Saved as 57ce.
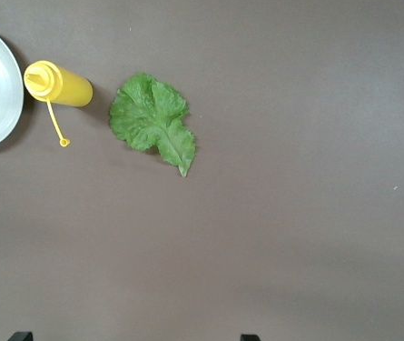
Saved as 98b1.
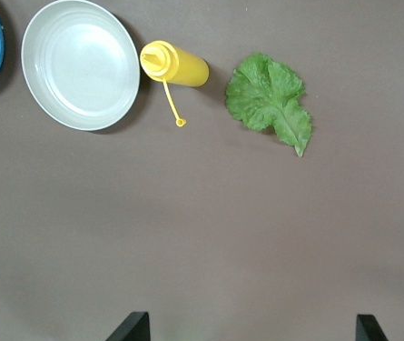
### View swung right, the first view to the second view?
no

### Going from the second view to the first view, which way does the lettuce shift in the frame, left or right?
left

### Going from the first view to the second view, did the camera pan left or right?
left

